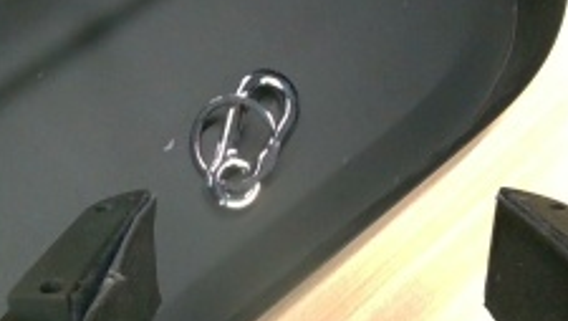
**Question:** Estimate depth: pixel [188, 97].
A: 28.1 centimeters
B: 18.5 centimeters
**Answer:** B: 18.5 centimeters

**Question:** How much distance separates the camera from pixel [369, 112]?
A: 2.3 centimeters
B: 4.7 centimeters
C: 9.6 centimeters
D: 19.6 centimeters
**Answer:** D: 19.6 centimeters

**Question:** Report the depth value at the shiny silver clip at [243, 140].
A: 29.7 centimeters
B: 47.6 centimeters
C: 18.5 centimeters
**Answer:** C: 18.5 centimeters

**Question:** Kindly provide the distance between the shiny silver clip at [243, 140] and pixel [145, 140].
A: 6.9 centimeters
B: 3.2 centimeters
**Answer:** B: 3.2 centimeters

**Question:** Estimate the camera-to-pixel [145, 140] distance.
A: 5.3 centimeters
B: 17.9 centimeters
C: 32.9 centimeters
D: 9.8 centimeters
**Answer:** B: 17.9 centimeters

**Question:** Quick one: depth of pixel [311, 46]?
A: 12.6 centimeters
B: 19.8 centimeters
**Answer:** B: 19.8 centimeters

